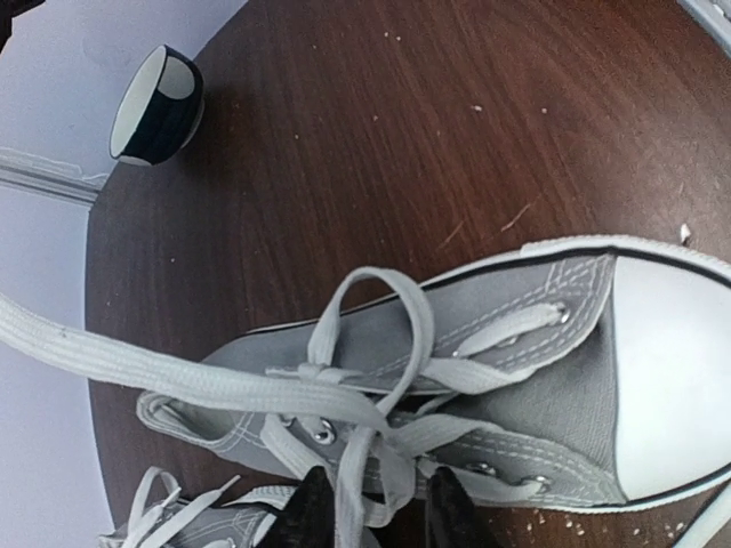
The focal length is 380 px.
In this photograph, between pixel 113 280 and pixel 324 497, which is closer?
pixel 324 497

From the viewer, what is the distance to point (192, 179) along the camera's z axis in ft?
0.986

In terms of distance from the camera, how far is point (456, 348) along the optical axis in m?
0.113

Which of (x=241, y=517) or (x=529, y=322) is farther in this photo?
(x=241, y=517)

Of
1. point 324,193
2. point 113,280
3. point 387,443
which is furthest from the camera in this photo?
point 113,280

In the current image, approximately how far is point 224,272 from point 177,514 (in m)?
0.163

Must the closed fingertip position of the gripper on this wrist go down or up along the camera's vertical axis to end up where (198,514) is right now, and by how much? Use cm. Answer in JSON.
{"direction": "down", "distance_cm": 8.3}

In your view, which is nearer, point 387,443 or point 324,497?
point 324,497

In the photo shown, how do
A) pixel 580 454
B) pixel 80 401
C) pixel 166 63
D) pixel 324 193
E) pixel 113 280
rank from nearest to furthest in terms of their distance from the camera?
pixel 580 454
pixel 324 193
pixel 166 63
pixel 113 280
pixel 80 401

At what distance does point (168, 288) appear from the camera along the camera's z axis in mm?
300

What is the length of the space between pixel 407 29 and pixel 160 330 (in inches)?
11.90

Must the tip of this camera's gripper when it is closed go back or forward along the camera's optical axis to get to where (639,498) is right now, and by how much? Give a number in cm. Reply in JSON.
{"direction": "back", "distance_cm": 1.7}

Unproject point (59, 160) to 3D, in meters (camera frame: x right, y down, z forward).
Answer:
(-0.536, -0.213, 0.477)

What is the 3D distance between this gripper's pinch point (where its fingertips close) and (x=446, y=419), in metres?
0.025

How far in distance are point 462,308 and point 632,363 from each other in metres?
0.057

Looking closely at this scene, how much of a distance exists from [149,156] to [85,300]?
1.117 feet

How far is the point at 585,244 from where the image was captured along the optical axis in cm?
10.6

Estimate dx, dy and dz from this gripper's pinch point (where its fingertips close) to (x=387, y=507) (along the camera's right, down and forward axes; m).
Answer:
(0.003, 0.018, 0.016)

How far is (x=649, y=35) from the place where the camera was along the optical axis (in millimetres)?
116

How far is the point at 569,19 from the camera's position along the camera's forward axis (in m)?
0.138

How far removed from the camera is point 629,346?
0.268 feet

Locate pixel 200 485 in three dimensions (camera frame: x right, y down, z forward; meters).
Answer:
(-0.135, 0.154, 0.247)

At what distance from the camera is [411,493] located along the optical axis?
0.107m

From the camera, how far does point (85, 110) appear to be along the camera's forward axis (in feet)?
1.379

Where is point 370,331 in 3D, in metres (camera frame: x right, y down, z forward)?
(-0.002, 0.017, 0.139)

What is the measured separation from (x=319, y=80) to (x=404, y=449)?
22.3 cm

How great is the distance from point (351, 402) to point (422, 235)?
0.302 ft
